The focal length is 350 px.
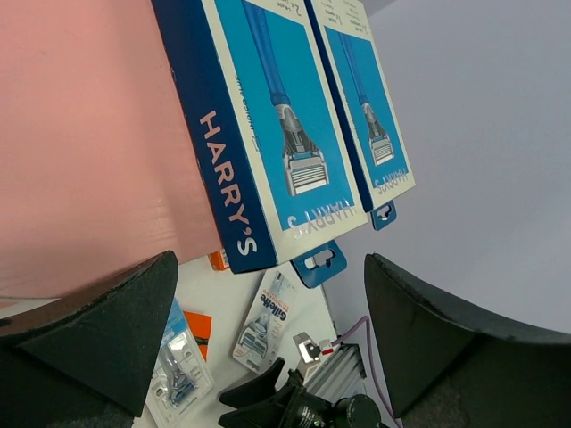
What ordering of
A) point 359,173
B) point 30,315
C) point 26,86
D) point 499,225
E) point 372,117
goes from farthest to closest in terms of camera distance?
point 499,225, point 372,117, point 359,173, point 26,86, point 30,315

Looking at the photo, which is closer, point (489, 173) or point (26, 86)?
point (26, 86)

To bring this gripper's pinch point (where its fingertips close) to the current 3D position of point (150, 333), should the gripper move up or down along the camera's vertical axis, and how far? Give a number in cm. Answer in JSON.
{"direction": "down", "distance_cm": 2.2}

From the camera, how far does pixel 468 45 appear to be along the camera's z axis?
0.63 meters

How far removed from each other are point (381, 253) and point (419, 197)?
16.3cm

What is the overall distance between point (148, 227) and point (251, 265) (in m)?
0.05

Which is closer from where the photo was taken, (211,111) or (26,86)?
(26,86)

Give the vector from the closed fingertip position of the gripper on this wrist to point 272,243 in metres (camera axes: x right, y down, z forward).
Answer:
(0.000, -0.005, 0.020)

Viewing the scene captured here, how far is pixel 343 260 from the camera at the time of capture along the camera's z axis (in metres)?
0.23

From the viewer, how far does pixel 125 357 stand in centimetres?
10.1

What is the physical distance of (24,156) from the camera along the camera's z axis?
0.13m

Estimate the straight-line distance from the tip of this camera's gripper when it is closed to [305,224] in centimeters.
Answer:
5.0

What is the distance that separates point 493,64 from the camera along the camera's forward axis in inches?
24.15

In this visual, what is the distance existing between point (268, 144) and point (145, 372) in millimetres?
120

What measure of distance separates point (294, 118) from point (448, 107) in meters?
0.58

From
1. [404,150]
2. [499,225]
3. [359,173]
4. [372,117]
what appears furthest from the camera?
[499,225]

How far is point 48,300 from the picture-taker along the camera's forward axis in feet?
0.41

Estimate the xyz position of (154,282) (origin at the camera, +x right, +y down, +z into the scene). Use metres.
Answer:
(-0.045, 0.023, 0.123)

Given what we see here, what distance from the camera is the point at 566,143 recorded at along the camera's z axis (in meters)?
0.58

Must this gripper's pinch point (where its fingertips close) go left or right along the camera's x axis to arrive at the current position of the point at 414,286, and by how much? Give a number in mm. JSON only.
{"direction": "right", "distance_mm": 43}

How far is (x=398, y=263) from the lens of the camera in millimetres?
809

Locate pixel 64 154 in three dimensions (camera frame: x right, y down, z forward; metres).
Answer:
(-0.087, -0.025, 0.138)

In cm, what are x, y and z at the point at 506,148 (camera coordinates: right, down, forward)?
(40.7, -12.7, 63.4)

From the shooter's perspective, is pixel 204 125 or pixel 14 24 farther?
pixel 204 125

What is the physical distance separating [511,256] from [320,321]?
43.1cm

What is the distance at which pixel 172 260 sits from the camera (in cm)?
14.3

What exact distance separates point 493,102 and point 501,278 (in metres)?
0.34
